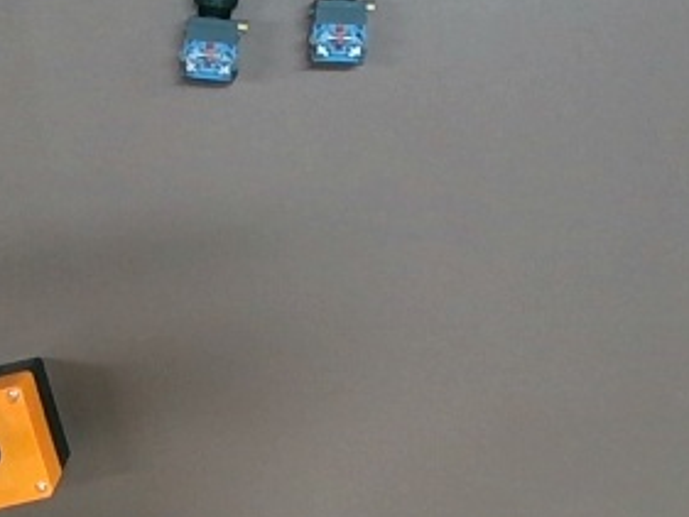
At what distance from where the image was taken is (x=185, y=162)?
0.63 meters

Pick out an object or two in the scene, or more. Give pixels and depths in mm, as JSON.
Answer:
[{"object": "red button", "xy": [342, 3], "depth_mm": 591}]

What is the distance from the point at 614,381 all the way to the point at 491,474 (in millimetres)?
109

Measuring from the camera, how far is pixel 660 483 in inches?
27.91

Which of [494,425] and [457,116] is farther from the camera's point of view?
[494,425]

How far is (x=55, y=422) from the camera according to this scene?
25.27 inches

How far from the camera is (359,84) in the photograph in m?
0.63

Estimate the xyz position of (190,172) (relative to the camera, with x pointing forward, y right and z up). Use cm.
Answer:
(63.1, -10.4, 5.8)

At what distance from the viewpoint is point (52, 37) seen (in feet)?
1.98

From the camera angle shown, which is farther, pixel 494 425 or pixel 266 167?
pixel 494 425

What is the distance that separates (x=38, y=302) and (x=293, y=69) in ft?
0.78

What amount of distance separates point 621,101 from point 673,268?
0.400 ft

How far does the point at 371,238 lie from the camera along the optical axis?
0.65 m

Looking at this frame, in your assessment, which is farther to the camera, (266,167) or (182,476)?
(182,476)

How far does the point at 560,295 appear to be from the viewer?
0.67 m

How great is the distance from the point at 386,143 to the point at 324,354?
5.99 inches

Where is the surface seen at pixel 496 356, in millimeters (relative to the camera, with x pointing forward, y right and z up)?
(678, 105, -68)

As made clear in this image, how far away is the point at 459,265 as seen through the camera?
66.1 centimetres
